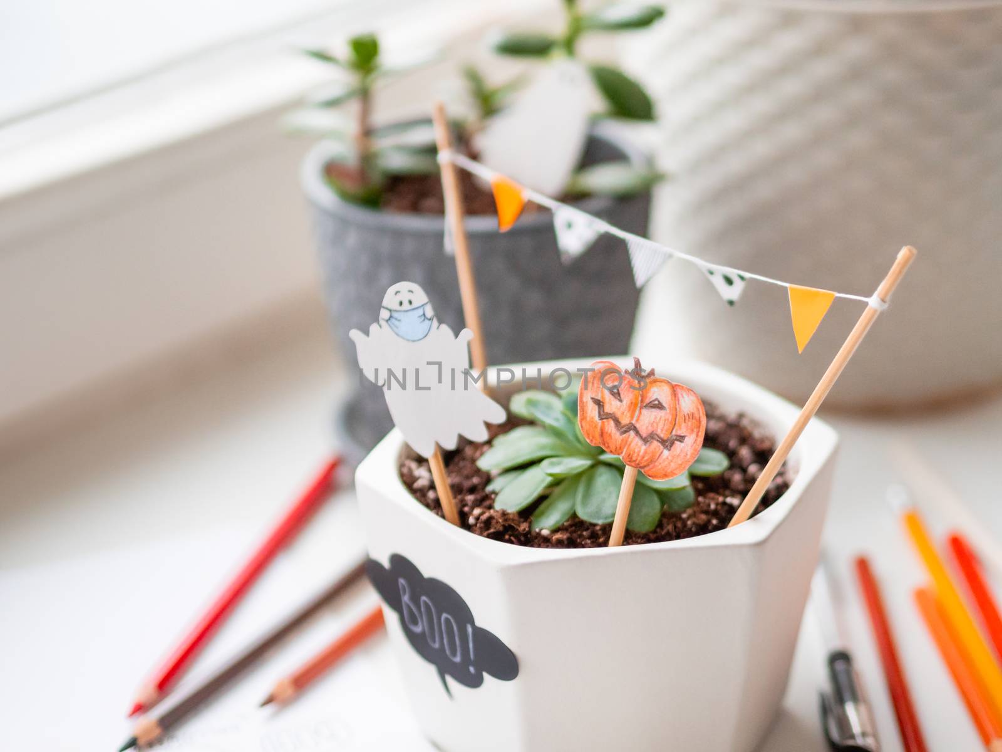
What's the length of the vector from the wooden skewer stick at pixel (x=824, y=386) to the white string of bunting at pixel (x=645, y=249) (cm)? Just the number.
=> 6.5
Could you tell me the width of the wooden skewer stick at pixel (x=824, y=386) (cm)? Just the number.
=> 0.4
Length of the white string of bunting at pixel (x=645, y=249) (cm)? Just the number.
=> 12.7
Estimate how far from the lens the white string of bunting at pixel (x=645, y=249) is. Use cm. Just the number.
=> 38.8
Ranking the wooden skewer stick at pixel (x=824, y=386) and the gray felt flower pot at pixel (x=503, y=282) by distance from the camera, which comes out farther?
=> gray felt flower pot
